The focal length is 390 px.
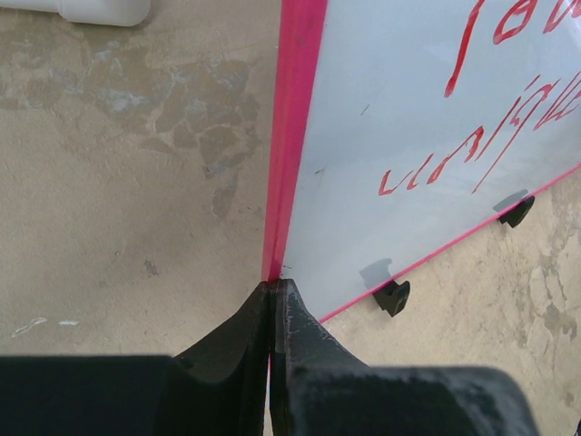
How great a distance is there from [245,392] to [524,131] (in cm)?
16.1

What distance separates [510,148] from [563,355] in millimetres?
293

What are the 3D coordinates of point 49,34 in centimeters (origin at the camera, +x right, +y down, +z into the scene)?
(-14.8, -11.2, 24.0)

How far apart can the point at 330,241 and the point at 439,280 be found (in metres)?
0.214

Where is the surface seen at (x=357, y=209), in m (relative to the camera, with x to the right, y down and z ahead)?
(0.023, -0.003, 0.134)

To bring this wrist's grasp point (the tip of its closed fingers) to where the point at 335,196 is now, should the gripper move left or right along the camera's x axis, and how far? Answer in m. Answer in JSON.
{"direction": "right", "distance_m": 0.018}

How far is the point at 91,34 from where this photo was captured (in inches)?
9.81

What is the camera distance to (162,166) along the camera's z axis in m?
0.254

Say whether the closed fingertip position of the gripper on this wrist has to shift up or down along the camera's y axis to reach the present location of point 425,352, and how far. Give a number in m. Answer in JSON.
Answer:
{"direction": "down", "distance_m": 0.081}

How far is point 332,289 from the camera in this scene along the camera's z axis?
0.197 metres

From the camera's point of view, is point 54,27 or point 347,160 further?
point 54,27

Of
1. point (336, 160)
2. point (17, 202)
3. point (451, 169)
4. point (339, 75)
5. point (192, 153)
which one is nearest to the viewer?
point (339, 75)

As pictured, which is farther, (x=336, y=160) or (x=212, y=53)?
(x=212, y=53)

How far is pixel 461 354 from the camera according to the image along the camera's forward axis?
0.318 metres

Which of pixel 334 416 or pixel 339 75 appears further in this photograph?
pixel 339 75

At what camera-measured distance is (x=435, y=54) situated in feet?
0.293

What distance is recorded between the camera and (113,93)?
0.817 feet

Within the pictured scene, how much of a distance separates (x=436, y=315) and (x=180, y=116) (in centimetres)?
24.8

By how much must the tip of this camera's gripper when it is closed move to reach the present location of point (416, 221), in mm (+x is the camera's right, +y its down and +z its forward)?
(65, -24, 36)

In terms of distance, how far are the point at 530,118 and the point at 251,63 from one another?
7.68 inches

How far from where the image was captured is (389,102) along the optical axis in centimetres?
9.4

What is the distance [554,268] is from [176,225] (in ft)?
1.167

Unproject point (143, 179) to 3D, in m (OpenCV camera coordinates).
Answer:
(-0.093, -0.024, 0.248)

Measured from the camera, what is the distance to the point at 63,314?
0.728 ft

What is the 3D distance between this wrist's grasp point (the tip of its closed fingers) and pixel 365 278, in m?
0.088

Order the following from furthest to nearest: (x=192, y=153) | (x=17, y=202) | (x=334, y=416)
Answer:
1. (x=192, y=153)
2. (x=17, y=202)
3. (x=334, y=416)

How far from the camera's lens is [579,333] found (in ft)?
1.223
